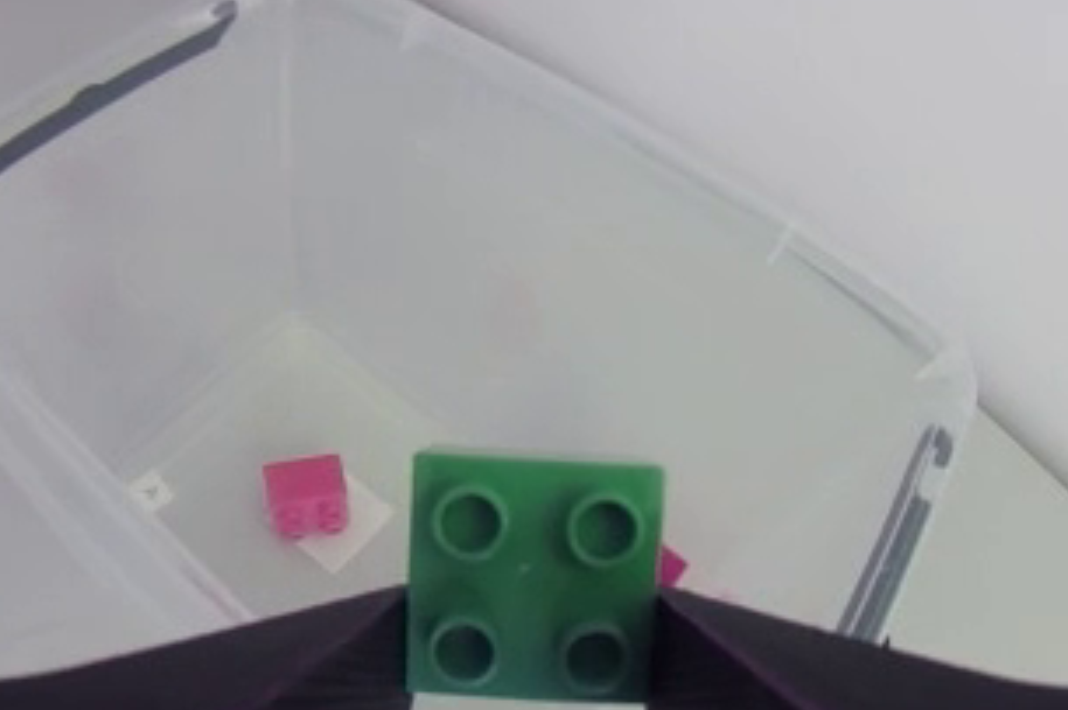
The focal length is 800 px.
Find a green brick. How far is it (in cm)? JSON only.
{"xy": [537, 533], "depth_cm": 9.8}
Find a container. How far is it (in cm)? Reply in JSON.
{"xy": [309, 239], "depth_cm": 34.6}
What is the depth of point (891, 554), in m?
0.179
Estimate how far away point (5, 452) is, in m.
0.144
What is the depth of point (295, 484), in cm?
30.1
